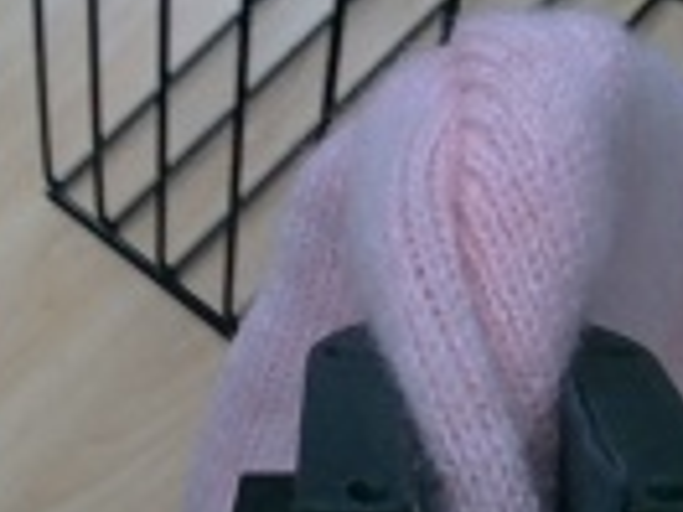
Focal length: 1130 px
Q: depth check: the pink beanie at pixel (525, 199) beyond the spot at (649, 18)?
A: no
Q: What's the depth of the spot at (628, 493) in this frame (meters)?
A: 0.077 meters
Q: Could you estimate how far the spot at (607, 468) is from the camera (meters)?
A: 0.081 meters
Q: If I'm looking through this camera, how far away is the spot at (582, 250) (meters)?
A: 0.100 meters
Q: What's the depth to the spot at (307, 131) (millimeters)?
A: 388 millimeters
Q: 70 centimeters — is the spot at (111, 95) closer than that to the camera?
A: yes
